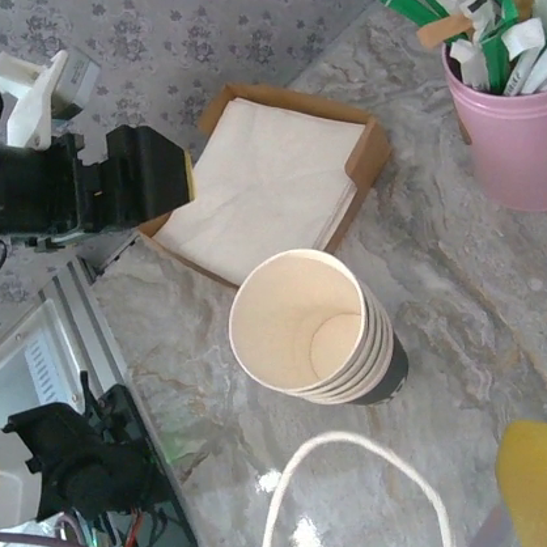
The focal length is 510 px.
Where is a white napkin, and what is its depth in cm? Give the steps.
Location: (275, 190)
Edge pixels: (221, 276), (310, 115)
Apparent span = sqrt((310 - 221)^2 + (276 - 115)^2) = 184 px
True span: about 19.9 cm
Depth = focal length * true span / apparent span = 510 * 19.9 / 184 = 55.2 cm
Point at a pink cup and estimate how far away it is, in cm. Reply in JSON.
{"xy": [543, 144], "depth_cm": 34.8}
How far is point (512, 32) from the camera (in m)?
0.259
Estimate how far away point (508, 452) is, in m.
0.091
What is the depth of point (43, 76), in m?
0.328
